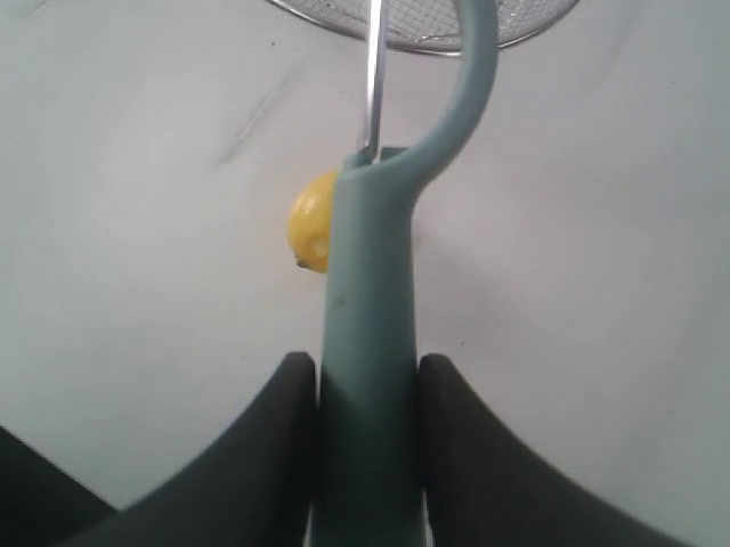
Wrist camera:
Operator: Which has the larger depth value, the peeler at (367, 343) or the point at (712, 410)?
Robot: point at (712, 410)
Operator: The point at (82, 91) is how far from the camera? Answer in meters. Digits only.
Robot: 0.396
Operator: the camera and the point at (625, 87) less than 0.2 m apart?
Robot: no
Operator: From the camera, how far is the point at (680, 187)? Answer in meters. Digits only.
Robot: 0.376
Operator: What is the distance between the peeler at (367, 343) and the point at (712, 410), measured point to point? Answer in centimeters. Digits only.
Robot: 33.1
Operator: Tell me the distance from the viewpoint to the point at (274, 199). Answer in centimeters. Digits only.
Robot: 38.0
